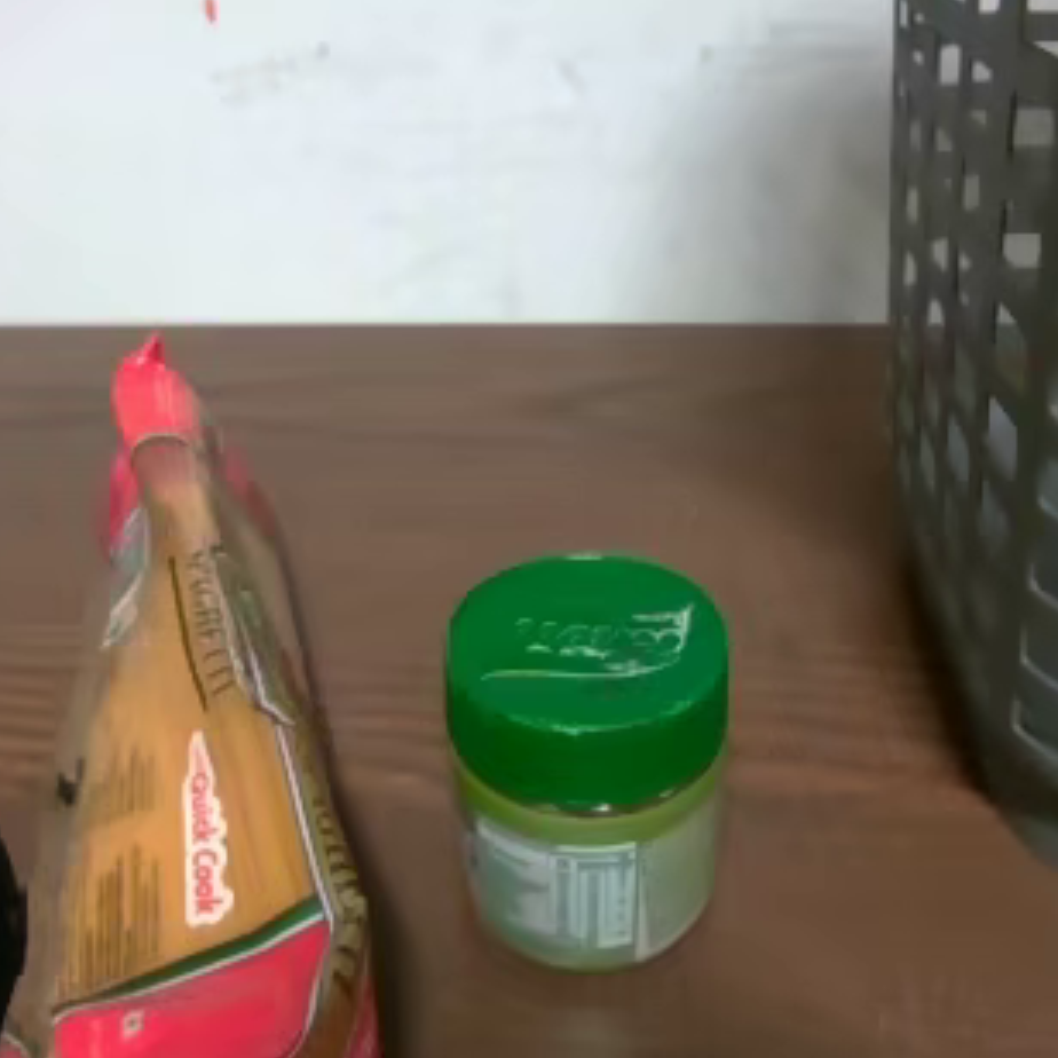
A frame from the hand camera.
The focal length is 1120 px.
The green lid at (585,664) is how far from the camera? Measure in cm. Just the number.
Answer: 24.8
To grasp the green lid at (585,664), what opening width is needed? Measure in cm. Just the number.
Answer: 6.1
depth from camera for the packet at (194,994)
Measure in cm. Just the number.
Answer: 22.6
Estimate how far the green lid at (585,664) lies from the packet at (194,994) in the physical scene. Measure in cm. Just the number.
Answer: 10.5
